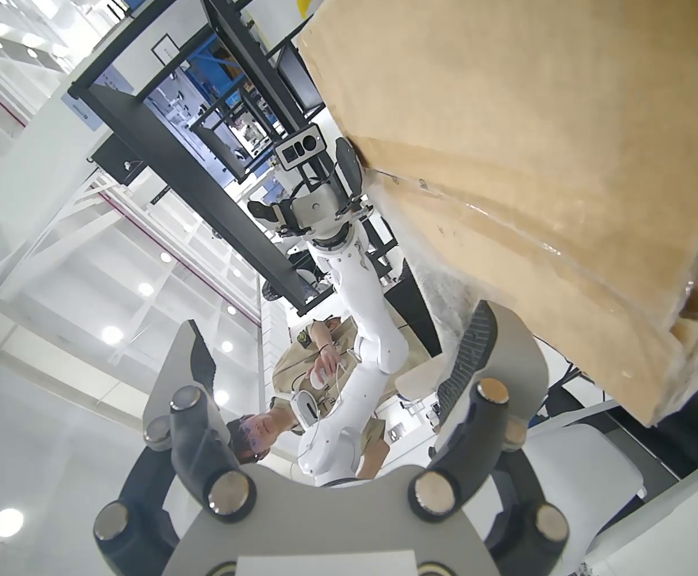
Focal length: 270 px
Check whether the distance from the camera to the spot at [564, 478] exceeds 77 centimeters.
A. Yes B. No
B
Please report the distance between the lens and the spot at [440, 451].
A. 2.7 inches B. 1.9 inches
A
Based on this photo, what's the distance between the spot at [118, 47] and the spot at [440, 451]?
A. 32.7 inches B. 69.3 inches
A
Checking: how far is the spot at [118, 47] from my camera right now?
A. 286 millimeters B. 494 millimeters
B
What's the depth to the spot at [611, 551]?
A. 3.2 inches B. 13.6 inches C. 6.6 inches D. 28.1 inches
B
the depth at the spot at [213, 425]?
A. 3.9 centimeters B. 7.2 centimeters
B
